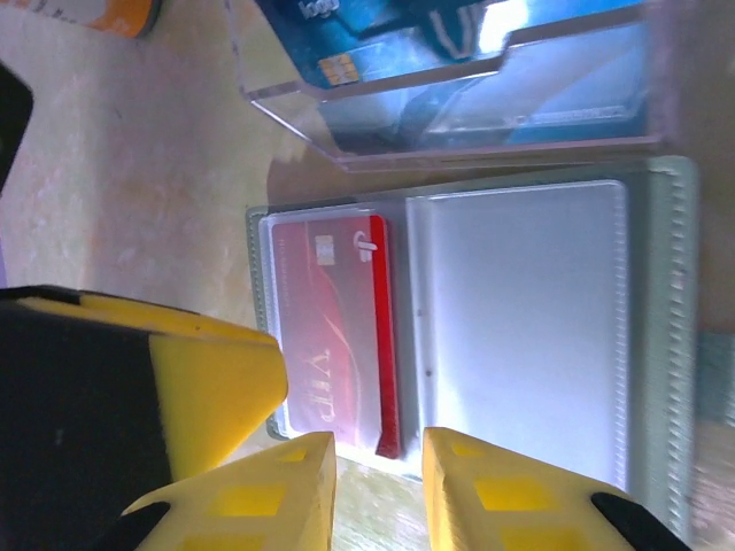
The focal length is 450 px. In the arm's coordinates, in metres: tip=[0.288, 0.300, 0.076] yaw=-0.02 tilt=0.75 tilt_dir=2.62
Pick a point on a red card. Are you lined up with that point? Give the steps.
Red card: pixel (333, 332)
Spot straight below the gripper: (488, 383)
Offset right in the image ≈ -0.059 m
Offset up in the image ≈ 0.009 m
Image right, in the arm's axes = (cos(yaw), sin(yaw)) = (cos(-0.02), sin(-0.02)) = (1.000, -0.020)
Image up, in the arm's axes = (-sin(yaw), cos(yaw)) = (0.020, 1.000)
Move = offset right × image right + offset up × image up = -0.059 × (1.000, -0.020) + 0.009 × (0.020, 1.000) = (-0.059, 0.010) m
Goal = tip + move = (0.288, 0.300) + (-0.059, 0.010) = (0.229, 0.310) m
Length of the move = √((-0.059)² + 0.010²) = 0.060 m
Lined up (within 0.02 m)? 0.060 ≥ 0.02, so no
